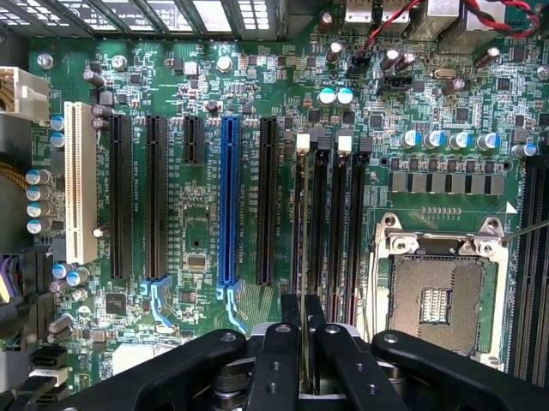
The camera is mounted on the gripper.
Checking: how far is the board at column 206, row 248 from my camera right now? Close to 192 millimetres.
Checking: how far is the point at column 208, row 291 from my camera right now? Close to 194 millimetres.
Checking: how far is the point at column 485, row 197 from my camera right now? Close to 183 millimetres.
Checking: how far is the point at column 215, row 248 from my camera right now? Close to 192 millimetres.
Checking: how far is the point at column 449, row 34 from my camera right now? Close to 164 millimetres.
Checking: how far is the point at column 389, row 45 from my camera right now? Close to 178 millimetres.
